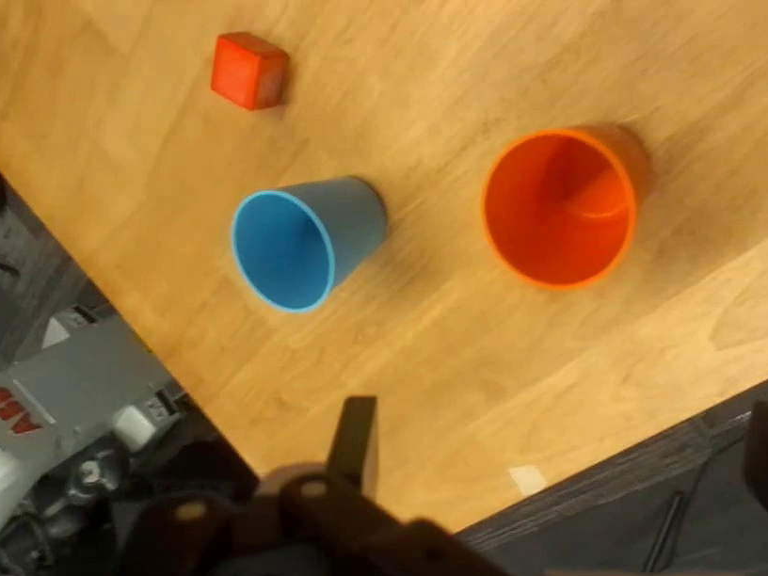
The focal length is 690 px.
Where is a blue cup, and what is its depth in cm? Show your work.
Pixel: (282, 227)
Edges: (235, 259), (384, 233)
Span in pixels = √((384 - 235)² + (259 - 233)²) = 151 px
Real span ≈ 9.9 cm
Depth = focal length × real span / span in pixels = 690 × 9.9 / 151 = 45.2 cm
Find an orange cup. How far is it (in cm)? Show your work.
Pixel: (567, 182)
Edges: (562, 128), (572, 287)
Span in pixels = √((572 - 562)² + (287 - 128)²) = 159 px
Real span ≈ 8.5 cm
Depth = focal length × real span / span in pixels = 690 × 8.5 / 159 = 36.9 cm
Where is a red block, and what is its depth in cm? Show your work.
Pixel: (249, 59)
Edges: (213, 64), (284, 78)
Span in pixels = √((284 - 213)² + (78 - 64)²) = 72 px
Real span ≈ 4.6 cm
Depth = focal length × real span / span in pixels = 690 × 4.6 / 72 = 44.1 cm
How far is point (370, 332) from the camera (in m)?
0.53
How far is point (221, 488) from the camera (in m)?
1.50
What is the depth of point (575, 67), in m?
0.38
